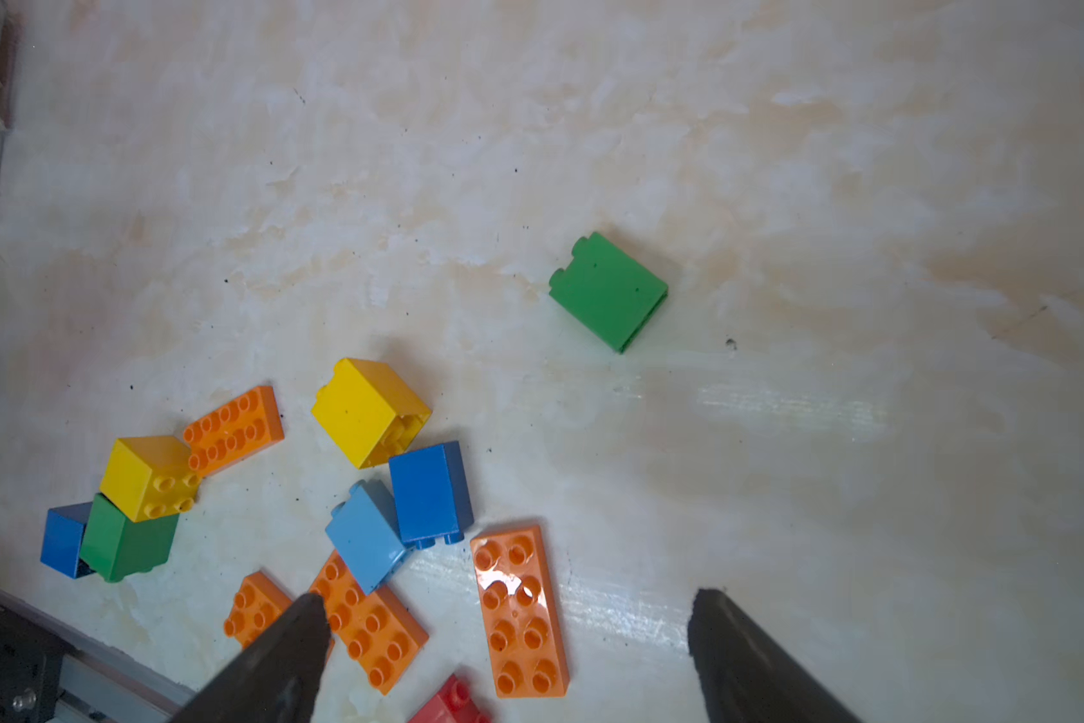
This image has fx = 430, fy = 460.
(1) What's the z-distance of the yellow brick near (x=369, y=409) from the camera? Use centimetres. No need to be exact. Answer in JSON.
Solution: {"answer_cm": 20}
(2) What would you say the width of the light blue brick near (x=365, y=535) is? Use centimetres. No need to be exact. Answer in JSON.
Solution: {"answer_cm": 4}
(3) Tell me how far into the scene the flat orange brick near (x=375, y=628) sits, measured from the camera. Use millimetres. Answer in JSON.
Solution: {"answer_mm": 212}
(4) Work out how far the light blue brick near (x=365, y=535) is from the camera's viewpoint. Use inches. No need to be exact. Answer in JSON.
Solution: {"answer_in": 8}
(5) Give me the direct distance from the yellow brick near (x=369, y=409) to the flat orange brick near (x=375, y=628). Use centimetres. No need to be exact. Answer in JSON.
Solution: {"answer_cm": 10}
